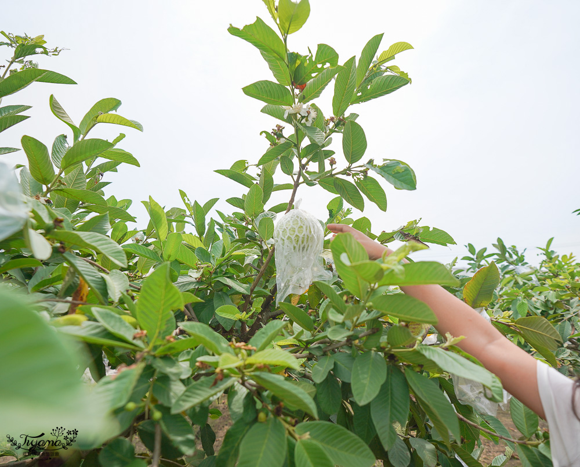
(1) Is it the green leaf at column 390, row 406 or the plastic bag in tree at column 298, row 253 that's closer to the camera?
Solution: the green leaf
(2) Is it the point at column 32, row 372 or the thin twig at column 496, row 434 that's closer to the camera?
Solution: the point at column 32, row 372
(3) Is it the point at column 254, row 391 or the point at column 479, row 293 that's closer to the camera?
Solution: the point at column 254, row 391
